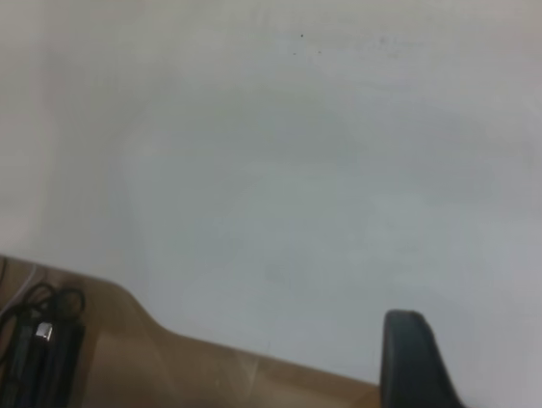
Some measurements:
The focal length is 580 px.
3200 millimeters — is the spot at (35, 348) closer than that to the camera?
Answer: yes
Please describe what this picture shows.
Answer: The picture shows a large, pale, mostly plain surface above a brown area, with dark objects and a looped cable at the lower left and a dark, blunt-ended object at the bottom right of centre.
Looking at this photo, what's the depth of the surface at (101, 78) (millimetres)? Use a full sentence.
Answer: The surface at (101, 78) appears at a camera distance of 474 millimeters.
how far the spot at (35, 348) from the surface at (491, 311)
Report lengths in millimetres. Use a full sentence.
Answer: The Euclidean distance from the spot at (35, 348) to the surface at (491, 311) measures 1112 millimeters.
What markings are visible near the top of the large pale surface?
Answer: There are a few small dark specks near the top of the surface.
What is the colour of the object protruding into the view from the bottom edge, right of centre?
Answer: The object is dark grey to black.
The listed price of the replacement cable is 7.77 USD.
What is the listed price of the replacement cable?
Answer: The listed price of the replacement cable is 7.77 USD.
